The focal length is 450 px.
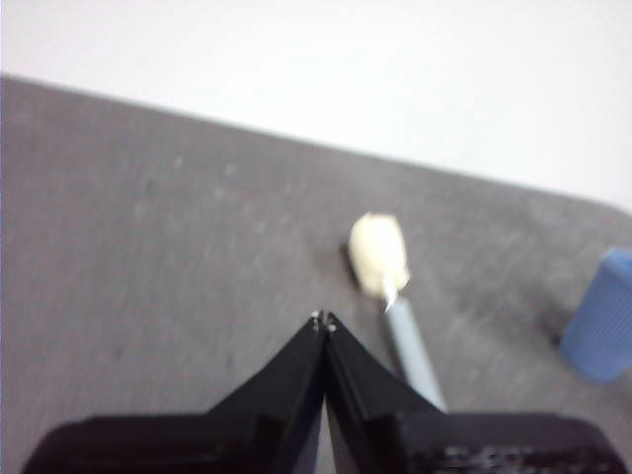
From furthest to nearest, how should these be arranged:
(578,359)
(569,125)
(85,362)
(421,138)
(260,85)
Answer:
(569,125), (421,138), (260,85), (578,359), (85,362)

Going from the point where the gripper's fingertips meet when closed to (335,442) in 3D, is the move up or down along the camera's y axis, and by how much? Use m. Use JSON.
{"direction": "down", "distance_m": 0.022}

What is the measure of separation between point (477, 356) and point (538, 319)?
0.139 meters

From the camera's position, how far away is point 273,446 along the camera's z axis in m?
0.066

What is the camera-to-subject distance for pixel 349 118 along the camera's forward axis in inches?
31.47

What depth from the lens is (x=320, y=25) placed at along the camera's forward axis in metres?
0.706

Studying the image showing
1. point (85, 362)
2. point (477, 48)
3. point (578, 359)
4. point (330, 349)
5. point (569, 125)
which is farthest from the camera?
point (569, 125)

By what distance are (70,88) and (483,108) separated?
2.304ft

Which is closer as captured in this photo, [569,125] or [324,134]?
[324,134]

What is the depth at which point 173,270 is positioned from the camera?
0.381m

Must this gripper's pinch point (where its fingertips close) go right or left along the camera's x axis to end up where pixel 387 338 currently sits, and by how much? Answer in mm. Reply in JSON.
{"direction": "right", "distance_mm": 56}

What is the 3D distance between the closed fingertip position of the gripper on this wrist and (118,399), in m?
0.190

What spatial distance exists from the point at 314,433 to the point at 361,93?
2.415 feet

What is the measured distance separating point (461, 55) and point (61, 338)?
0.747m

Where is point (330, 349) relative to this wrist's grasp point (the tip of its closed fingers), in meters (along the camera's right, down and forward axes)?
(0.002, 0.000, -0.026)

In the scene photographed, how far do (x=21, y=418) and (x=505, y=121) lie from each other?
0.880 metres

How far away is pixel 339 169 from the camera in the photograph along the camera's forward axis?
72.9 cm

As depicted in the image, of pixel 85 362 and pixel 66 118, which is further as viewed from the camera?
pixel 66 118

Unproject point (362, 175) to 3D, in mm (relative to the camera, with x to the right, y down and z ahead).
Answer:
(65, -103, 740)

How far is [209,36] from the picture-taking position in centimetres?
67.9

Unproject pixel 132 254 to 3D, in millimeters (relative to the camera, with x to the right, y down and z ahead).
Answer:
(-163, 14, 384)

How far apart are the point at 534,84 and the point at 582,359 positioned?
1.963 feet

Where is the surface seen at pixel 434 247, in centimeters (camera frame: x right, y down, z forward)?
(14.4, 1.2, 58.3)

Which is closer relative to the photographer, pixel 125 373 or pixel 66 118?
pixel 125 373

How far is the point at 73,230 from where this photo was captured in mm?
388

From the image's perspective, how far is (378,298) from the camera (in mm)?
439

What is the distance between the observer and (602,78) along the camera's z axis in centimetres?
87.2
